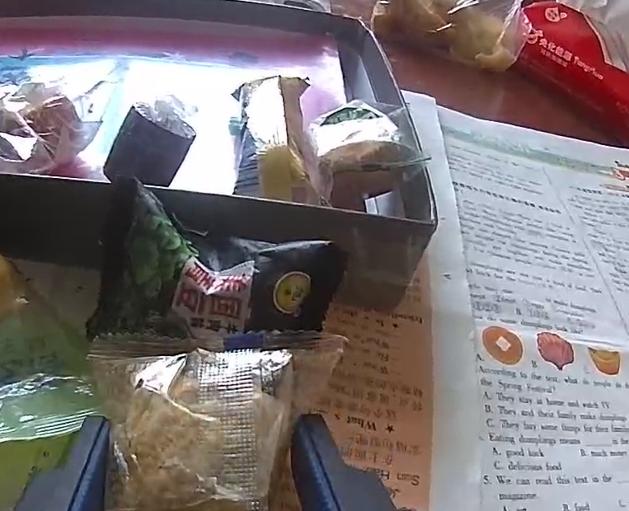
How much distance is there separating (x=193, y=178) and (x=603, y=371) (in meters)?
0.190

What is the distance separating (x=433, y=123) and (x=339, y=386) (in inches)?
7.80

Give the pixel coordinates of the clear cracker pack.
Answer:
(204,439)

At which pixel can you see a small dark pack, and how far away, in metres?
(287, 291), 0.123 metres

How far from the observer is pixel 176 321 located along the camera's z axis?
125mm

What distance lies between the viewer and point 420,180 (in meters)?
0.177

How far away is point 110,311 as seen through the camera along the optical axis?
138 millimetres

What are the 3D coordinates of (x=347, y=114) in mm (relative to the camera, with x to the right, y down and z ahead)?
(15, -57, 200)

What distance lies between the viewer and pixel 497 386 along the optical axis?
16.8 centimetres

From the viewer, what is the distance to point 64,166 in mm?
173

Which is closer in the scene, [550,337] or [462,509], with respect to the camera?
[462,509]

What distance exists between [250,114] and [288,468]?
0.137 meters

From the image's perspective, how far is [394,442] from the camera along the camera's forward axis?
14.4 cm

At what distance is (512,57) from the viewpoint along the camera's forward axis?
0.422 m

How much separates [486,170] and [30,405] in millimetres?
259

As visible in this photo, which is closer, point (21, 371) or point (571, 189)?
point (21, 371)

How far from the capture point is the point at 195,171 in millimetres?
203

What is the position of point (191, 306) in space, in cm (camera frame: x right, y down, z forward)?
(-3.0, 1.3, 12.3)

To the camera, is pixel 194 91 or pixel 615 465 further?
pixel 194 91
